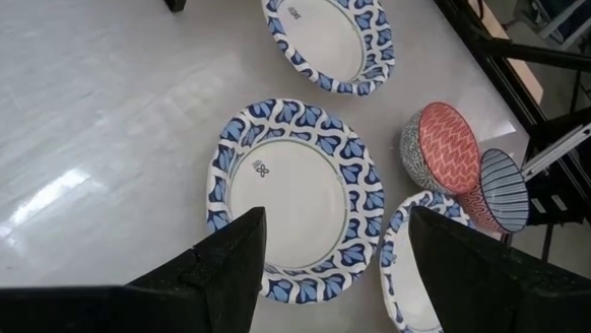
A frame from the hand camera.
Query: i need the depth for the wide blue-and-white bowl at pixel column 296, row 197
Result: 34.1 cm
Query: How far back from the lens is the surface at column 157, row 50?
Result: 30.9 cm
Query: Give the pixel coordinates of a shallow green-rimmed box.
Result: no shallow green-rimmed box visible
